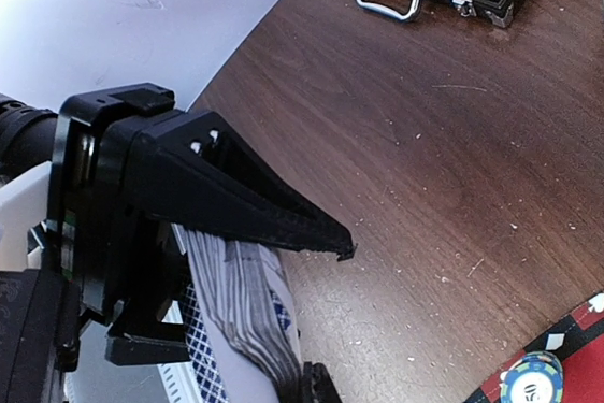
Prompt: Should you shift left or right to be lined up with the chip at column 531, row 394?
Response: right

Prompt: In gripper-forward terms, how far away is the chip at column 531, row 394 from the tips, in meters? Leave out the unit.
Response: 0.03

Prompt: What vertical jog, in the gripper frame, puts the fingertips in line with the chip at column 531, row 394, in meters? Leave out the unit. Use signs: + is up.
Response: -0.09

